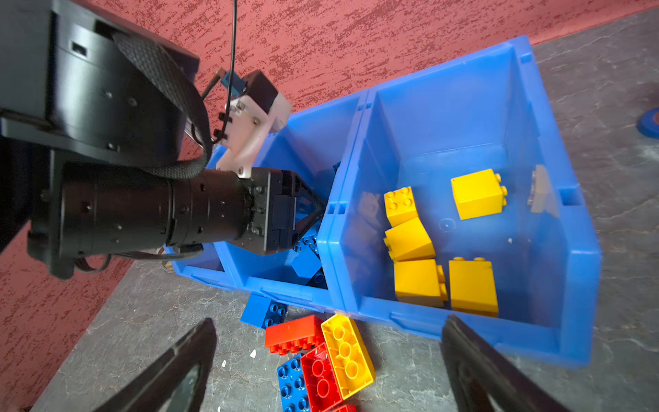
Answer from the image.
Would a 4 inches advance of the TCP along its approach vector fall short of the yellow lego at column 479, row 195? Reply YES or NO.
=> YES.
Distance from the end of the fingers to the yellow square brick at column 408, row 242, please. (in inches) Just the number.
=> 6.6
How far do I need to slide sideways to line up with the yellow lego at column 479, row 195? (in inches) Just the number. Positive means right.
=> 6.0
